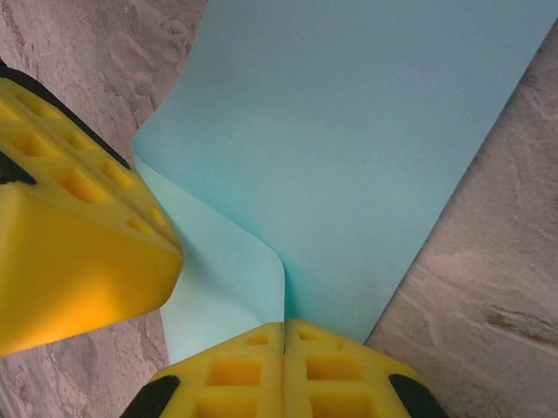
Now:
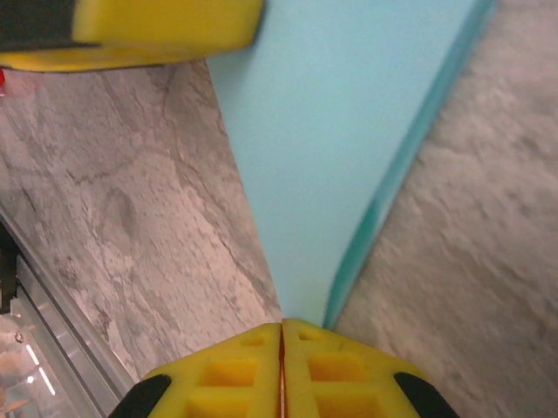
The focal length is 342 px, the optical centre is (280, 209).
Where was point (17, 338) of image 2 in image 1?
out of view
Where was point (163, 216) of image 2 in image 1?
[123, 375]
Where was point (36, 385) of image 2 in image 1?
out of view
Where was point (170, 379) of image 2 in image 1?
on the gripper
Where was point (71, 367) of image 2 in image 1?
out of view
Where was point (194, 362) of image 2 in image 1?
on the gripper
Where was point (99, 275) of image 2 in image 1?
[50, 398]
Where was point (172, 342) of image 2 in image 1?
out of view
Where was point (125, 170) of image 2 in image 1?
hidden
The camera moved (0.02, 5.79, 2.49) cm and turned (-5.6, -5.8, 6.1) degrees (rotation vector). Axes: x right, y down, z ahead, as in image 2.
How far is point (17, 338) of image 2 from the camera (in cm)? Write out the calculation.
Same point in image 1: out of view, so can't triangulate
Depth ≈ 28.3 cm
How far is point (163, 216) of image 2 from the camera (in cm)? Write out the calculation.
Same point in image 1: (123, 375)
Lens distortion: small
Without the rotation = (123, 375) rotated by (5.6, 5.8, -6.1) degrees = (184, 343)
Disparity in y = 343 − 216 = 127 px
Pixels from centre = 343 − 209 = 134 px
Depth = (focal length × move down − pixels from centre × move ahead) / disparity = (342 × 5.79 − 134 × 2.49) / 127 = (1980.18 − 333.66) / 127 = 1646.52 / 127 = 13.0 cm
